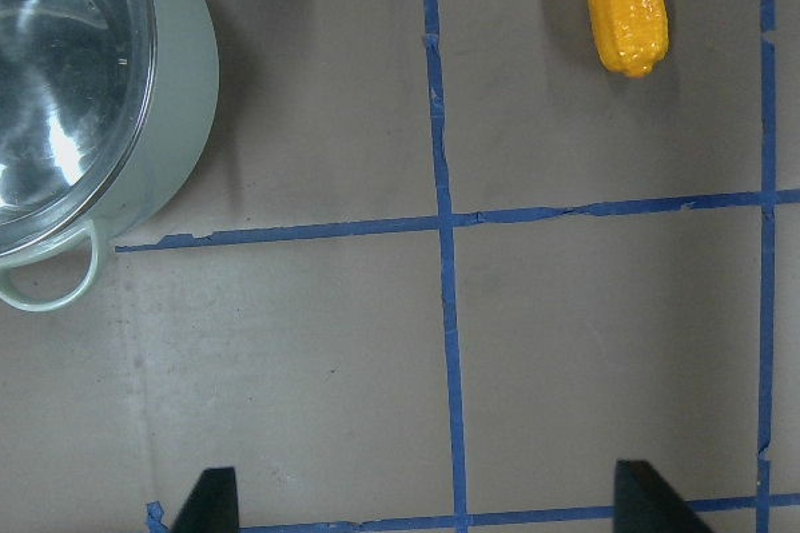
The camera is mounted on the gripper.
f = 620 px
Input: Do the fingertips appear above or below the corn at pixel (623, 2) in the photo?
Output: below
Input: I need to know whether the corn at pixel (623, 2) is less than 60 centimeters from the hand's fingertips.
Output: yes
